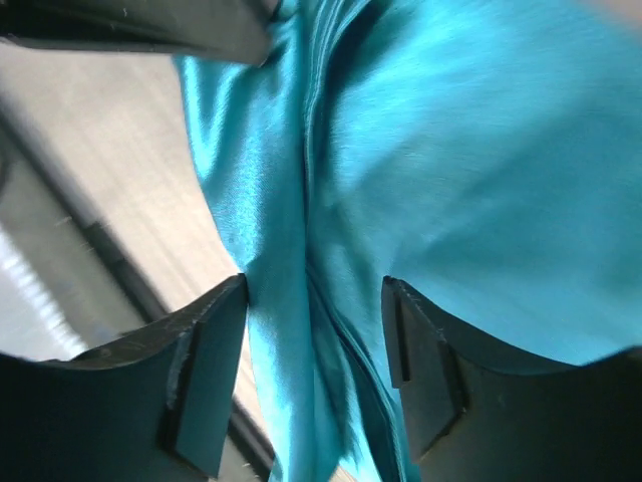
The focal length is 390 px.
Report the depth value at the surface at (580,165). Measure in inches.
4.6 inches
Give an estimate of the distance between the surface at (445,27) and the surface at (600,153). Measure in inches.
2.3 inches
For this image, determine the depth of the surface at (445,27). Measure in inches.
4.7 inches
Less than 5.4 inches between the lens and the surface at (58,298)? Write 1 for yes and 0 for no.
0
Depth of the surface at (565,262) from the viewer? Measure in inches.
5.0 inches
